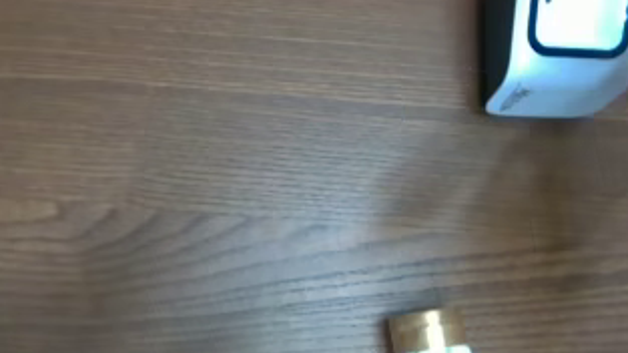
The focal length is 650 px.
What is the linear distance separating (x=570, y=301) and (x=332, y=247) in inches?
7.12

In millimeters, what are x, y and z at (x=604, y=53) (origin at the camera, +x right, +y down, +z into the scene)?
(191, -80, 448)

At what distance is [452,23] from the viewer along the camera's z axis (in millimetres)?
511

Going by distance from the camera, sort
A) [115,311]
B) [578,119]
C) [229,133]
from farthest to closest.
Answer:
1. [578,119]
2. [229,133]
3. [115,311]

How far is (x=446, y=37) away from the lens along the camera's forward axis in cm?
50.7

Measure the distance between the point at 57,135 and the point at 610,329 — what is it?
0.422 metres

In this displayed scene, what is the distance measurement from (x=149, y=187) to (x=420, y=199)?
0.194 m

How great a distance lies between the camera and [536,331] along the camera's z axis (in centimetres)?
47.2

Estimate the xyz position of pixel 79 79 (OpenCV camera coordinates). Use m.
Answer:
(-0.166, -0.068, 0.457)

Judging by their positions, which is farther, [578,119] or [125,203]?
[578,119]

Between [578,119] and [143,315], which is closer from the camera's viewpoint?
[143,315]

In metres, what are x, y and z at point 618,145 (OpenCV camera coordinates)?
(0.231, -0.023, 0.511)

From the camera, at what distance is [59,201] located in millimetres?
438

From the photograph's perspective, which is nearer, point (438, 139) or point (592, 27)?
point (592, 27)

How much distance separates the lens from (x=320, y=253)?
1.504 ft

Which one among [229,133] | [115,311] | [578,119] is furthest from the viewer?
[578,119]

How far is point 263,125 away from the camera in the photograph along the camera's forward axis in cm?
47.2

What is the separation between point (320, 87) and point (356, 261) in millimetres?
130

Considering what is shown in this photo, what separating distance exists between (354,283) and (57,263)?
20.5cm

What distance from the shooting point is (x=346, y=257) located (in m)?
0.461

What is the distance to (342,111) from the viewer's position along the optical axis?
1.583 feet

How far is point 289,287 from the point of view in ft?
1.477

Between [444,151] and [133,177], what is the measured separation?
22.5 centimetres
